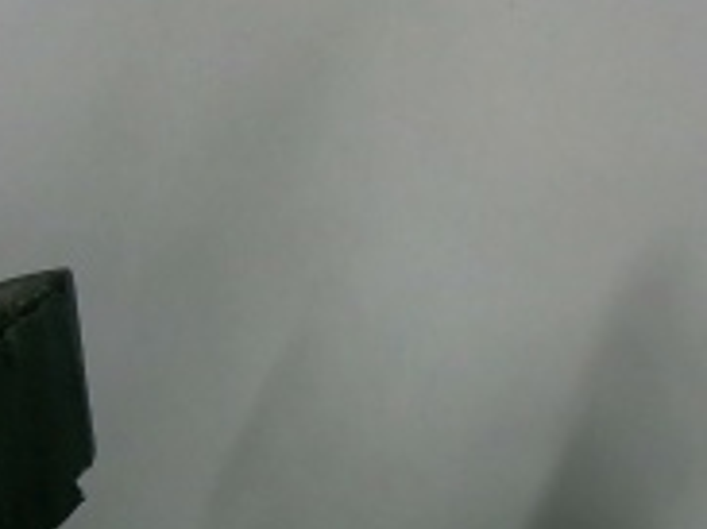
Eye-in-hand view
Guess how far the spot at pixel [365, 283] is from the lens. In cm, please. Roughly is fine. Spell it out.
Fourteen centimetres.

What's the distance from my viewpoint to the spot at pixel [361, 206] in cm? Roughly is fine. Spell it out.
Fourteen centimetres.

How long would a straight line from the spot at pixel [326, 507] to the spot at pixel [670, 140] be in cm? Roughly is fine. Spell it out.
Nine centimetres.

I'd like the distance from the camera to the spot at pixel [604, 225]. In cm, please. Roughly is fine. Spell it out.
Fourteen centimetres.

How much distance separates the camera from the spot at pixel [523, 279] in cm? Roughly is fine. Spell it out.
Fourteen centimetres.

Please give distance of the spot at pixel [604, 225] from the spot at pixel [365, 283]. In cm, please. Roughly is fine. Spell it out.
Four centimetres.

